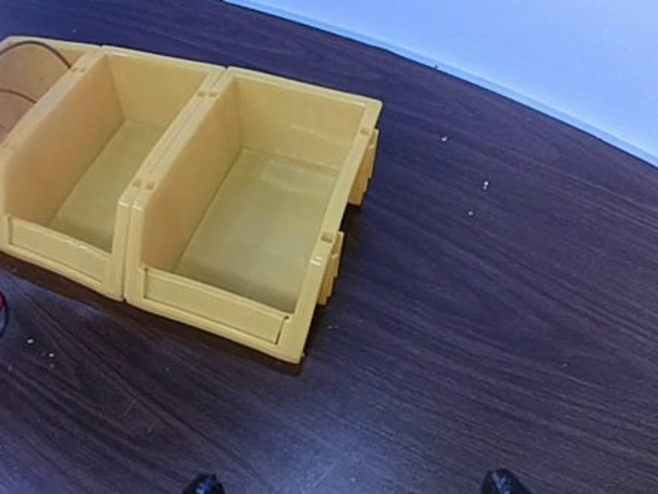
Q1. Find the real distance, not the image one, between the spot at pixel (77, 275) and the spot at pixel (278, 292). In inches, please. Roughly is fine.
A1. approx. 5 in

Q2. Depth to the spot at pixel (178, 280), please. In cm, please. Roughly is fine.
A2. approx. 29 cm

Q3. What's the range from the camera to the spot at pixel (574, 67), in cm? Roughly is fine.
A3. approx. 44 cm

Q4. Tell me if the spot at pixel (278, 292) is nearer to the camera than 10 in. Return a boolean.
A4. false

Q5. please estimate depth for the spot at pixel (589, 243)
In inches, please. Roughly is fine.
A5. approx. 15 in

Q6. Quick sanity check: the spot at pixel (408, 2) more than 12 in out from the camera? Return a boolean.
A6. true

